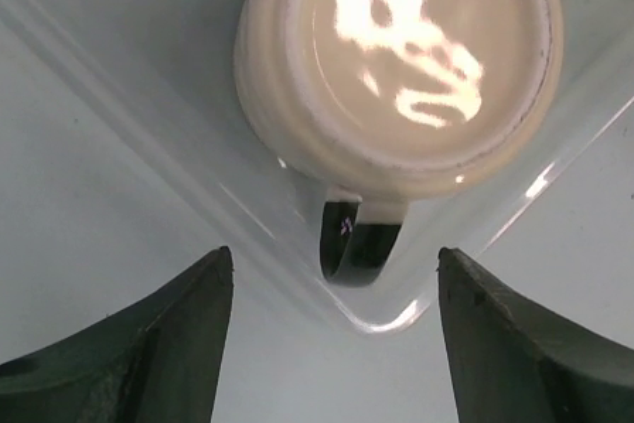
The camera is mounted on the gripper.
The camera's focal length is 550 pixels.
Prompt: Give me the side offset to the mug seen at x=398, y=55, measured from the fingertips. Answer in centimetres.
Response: 1.5 right

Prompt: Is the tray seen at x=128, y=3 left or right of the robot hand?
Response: left

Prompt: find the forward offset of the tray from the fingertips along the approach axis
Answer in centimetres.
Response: 10.1

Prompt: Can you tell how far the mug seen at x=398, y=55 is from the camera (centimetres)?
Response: 13.8

